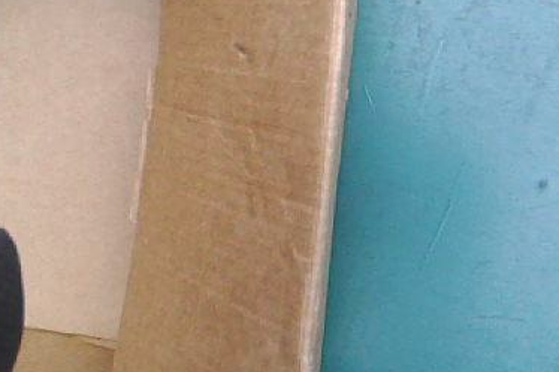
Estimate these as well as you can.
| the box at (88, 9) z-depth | 0.316 meters. |
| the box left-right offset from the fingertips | Left by 0.088 meters. |
